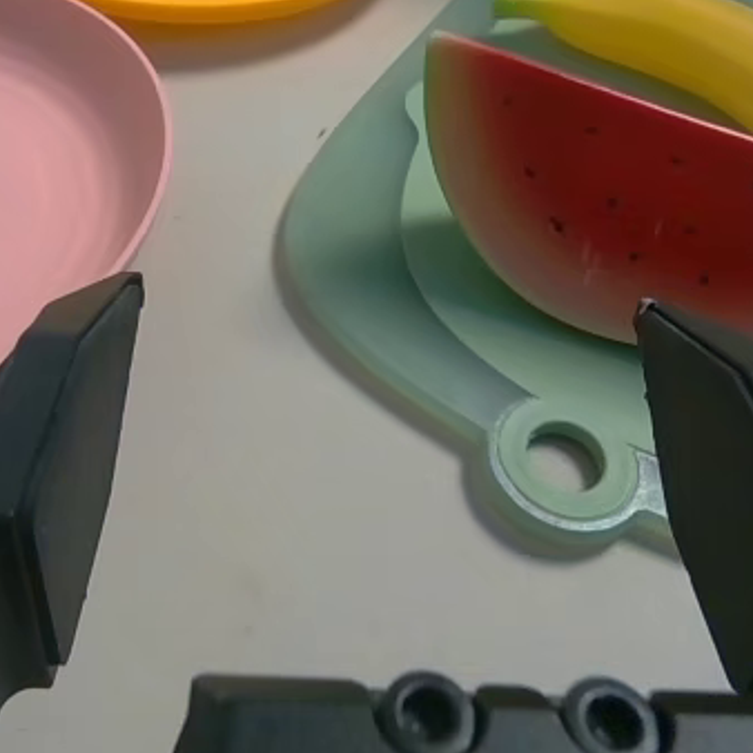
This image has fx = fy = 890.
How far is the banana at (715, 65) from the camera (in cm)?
32.0
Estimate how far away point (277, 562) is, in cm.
19.0
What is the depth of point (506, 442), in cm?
20.3
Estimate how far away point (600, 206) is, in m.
0.210
